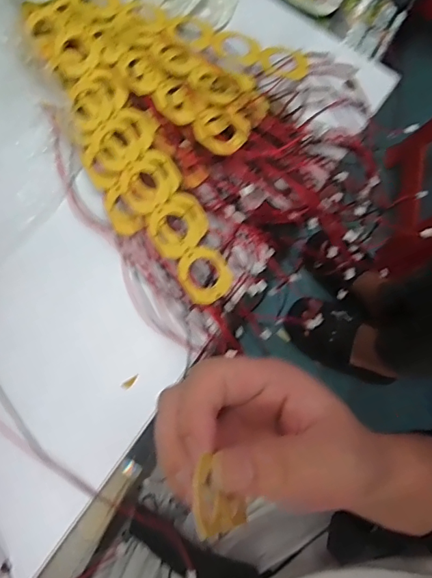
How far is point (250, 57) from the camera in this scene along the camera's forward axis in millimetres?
376

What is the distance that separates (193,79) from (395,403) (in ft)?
3.264

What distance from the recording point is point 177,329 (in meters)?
0.333

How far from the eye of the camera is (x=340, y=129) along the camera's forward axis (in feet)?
1.270

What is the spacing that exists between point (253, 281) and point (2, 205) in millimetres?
198

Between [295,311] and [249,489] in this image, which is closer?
[249,489]

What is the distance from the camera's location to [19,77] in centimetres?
34.9

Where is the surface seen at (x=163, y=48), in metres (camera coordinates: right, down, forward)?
(-0.041, -0.184, 0.358)

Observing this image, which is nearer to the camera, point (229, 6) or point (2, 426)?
point (2, 426)

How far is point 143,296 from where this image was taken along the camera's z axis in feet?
1.123

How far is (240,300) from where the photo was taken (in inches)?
13.73

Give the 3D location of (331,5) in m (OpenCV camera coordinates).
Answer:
(0.103, -0.257, 0.440)

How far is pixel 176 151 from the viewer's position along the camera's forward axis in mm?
349

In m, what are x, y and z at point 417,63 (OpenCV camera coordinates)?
(0.531, -0.602, 1.320)

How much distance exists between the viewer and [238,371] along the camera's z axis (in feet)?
0.773

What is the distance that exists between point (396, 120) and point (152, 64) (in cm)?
121.9

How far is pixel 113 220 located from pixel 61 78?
0.118m

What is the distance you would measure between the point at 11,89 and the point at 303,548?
44.5 centimetres

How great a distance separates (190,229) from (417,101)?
4.138ft

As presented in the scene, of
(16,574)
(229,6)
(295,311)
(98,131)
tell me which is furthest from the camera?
(295,311)

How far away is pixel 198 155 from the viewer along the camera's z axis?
1.165 feet

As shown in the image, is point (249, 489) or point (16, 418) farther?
point (16, 418)

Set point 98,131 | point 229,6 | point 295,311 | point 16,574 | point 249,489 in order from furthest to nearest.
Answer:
1. point 295,311
2. point 229,6
3. point 98,131
4. point 16,574
5. point 249,489
